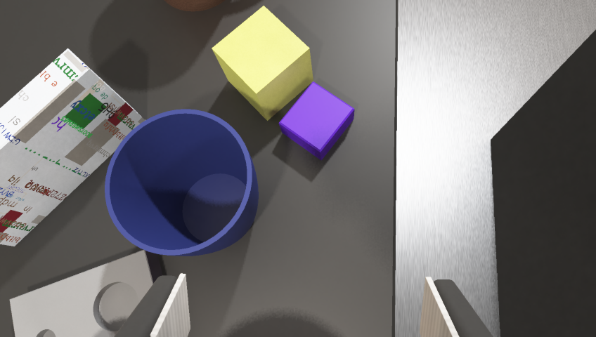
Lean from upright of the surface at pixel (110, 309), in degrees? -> 90
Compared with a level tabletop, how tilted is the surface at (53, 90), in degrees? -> 0
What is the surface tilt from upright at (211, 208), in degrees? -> 90
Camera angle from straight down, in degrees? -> 17
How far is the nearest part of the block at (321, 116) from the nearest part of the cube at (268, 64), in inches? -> 0.3
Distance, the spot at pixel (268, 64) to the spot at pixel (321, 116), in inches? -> 1.8
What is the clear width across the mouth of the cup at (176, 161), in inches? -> 2.8
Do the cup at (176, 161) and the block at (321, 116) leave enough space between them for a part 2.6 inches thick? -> no
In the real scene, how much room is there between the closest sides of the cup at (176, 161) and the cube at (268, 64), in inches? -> 1.4
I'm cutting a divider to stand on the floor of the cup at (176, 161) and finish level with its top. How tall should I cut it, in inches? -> 3.0
